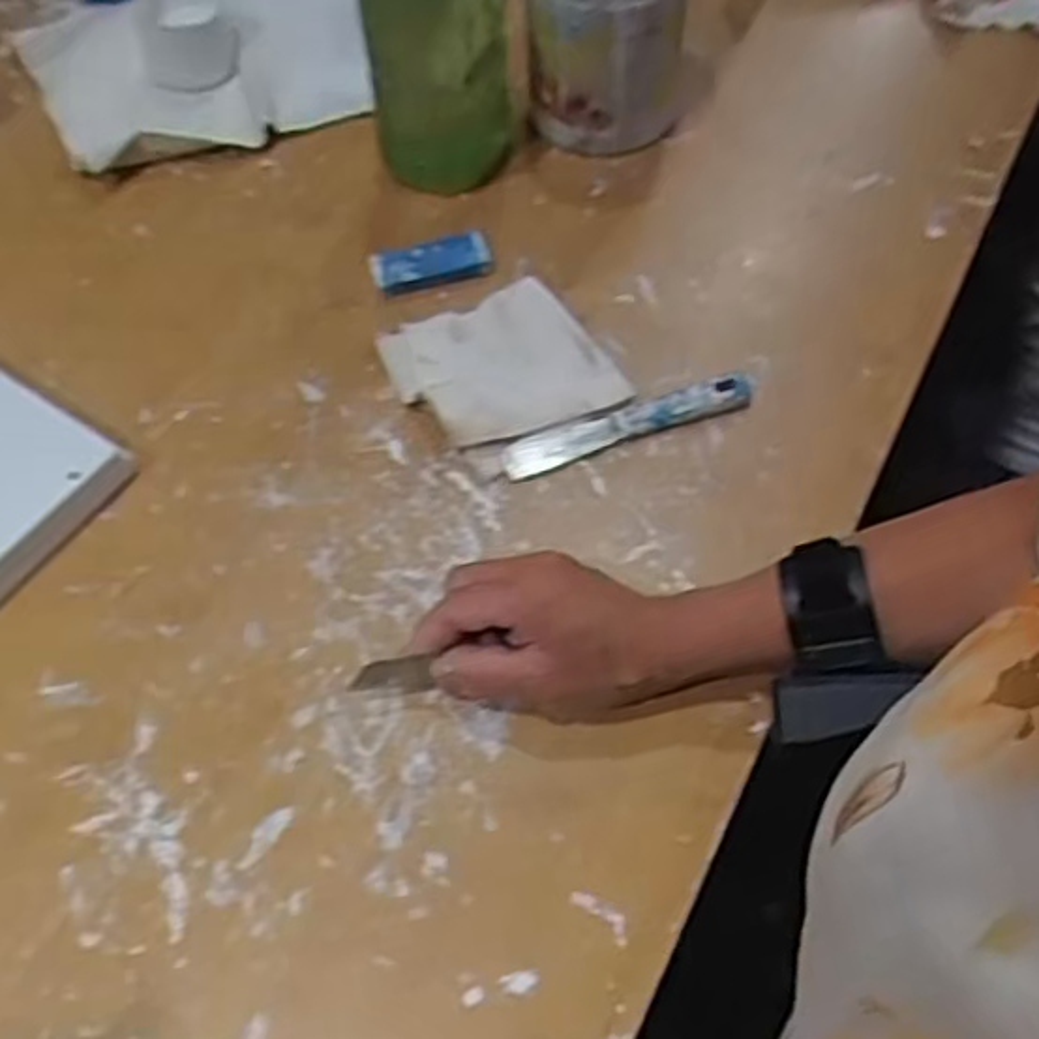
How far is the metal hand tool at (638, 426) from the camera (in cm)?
59.8
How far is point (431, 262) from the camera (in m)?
0.653
